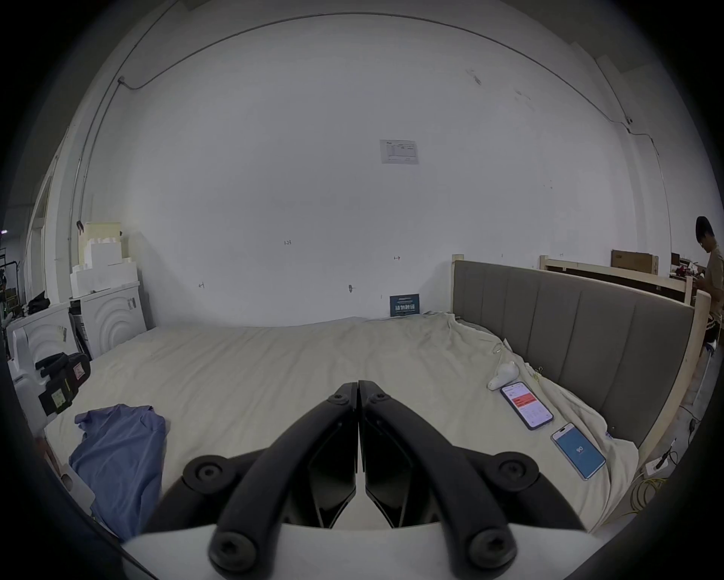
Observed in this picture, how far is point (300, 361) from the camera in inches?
28.67

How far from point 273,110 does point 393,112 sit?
2.495 feet

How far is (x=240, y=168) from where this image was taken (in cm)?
103.1

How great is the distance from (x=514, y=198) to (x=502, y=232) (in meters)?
0.287

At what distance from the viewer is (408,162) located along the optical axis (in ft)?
3.597

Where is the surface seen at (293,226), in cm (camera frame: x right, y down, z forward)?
(-38.6, -35.7, 112.7)

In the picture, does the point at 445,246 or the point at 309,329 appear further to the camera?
the point at 445,246

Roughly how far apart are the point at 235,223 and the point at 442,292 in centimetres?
131.6

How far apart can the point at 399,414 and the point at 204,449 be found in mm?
524

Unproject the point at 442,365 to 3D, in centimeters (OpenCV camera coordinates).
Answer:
(25.8, 23.9, 63.0)

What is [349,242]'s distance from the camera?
3.818 ft

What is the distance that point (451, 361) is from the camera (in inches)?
25.27

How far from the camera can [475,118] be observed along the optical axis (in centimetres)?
104.3

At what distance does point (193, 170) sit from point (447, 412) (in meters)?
1.821

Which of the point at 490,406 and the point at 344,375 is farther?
the point at 344,375

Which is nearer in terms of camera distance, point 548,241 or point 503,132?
point 503,132

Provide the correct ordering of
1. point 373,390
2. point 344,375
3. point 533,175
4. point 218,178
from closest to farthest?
1. point 373,390
2. point 344,375
3. point 218,178
4. point 533,175

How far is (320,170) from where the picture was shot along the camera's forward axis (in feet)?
3.532

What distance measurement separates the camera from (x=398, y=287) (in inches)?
48.19

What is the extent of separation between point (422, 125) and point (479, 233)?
773 mm

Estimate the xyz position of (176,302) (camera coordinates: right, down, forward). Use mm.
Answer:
(-1327, 83, 1147)

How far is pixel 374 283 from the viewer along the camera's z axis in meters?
1.212

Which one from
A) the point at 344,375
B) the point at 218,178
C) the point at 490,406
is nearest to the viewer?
the point at 490,406
